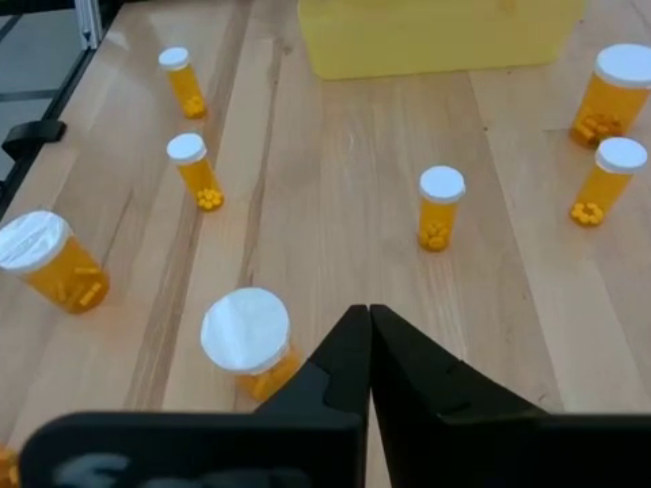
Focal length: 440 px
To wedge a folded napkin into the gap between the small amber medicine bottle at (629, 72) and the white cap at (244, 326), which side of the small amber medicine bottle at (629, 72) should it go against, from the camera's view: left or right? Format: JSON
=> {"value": "left"}
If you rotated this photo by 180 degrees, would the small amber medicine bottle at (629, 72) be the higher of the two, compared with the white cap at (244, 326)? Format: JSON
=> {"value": "no"}
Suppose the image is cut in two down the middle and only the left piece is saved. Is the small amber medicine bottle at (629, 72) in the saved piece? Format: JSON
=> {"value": "no"}
